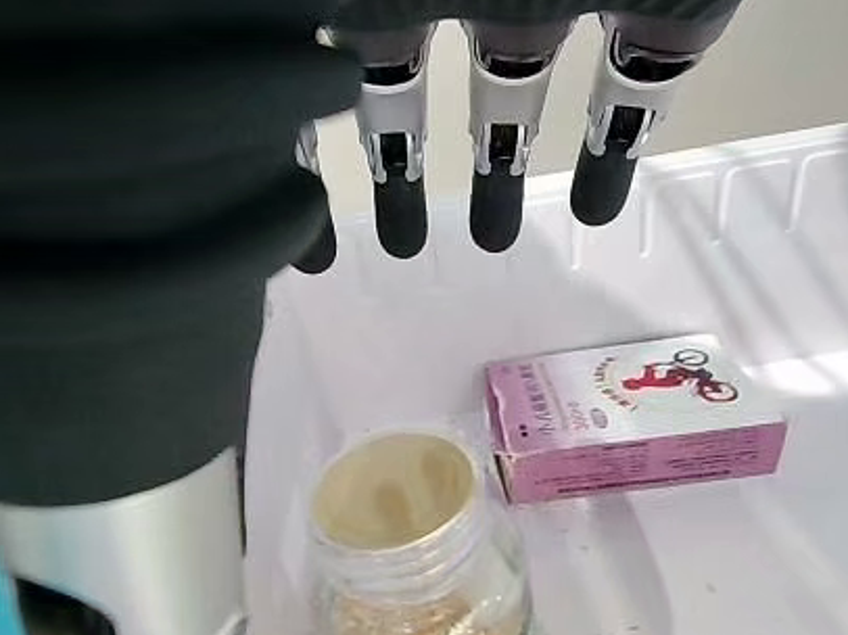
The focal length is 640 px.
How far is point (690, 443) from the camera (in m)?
0.250
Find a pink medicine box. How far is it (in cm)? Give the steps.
Position in the image: (629, 420)
Edge pixels: (492, 433), (768, 399)
Size in the image = √((768 − 492)² + (433 − 399)²) = 278 px
Real size ≈ 11.1 cm
Depth = focal length × real size ÷ size in the image = 640 × 11.1 ÷ 278 = 25.6 cm
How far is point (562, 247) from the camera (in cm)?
28.6
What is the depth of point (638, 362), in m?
0.290
